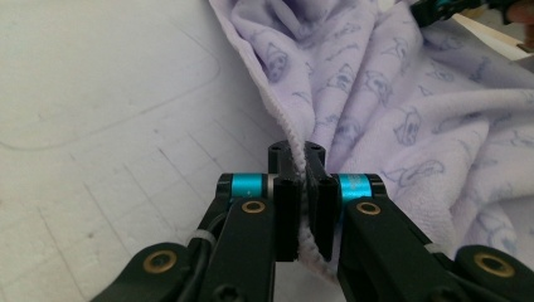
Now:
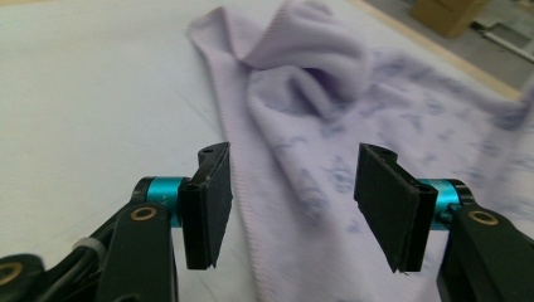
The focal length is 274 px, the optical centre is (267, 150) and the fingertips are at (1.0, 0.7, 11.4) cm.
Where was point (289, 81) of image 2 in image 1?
[265, 4]
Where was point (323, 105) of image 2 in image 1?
[293, 24]
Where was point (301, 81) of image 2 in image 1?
[273, 3]
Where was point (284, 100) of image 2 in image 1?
[264, 20]
